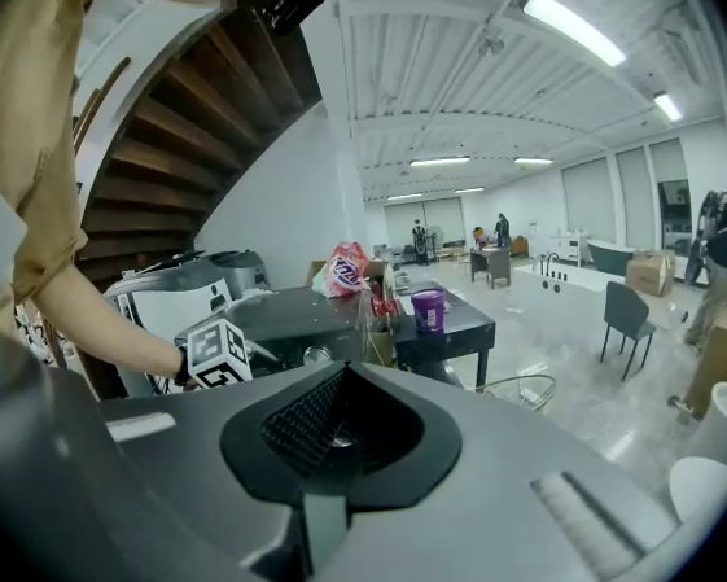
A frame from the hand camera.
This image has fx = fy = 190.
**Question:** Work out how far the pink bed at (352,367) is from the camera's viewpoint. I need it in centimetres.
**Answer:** There isn't a pink bed in this view.

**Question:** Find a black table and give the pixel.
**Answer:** (459,332)

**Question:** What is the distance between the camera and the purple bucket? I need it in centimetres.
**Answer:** The distance from the camera to the purple bucket is 89.4 centimeters.

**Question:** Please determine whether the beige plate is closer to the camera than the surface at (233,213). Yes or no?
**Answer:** I don't see the beige plate anywhere in the frame.

